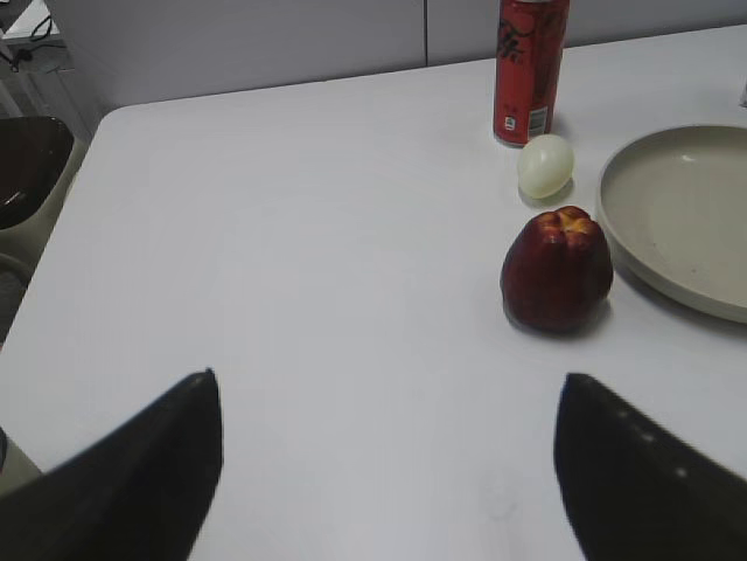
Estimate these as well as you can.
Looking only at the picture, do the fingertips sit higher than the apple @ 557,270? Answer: no
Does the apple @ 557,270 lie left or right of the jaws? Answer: right
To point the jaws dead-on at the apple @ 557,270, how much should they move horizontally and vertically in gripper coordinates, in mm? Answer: right: 111 / down: 59
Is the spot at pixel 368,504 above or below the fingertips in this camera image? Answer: below
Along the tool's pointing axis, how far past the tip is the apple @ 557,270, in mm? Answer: 241
